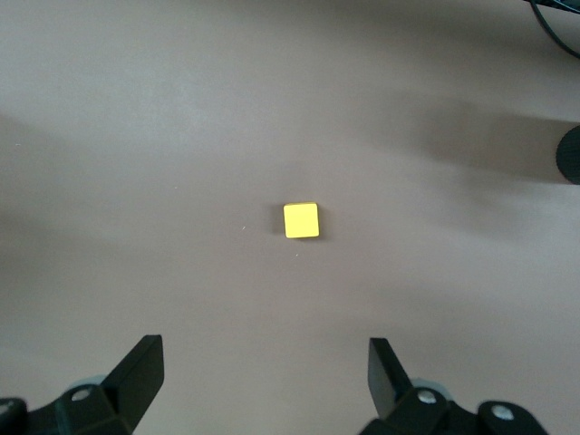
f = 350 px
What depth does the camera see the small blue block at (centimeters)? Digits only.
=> No small blue block in this image.
What depth does the camera see the block at (centimeters)? Digits only.
=> 52.6
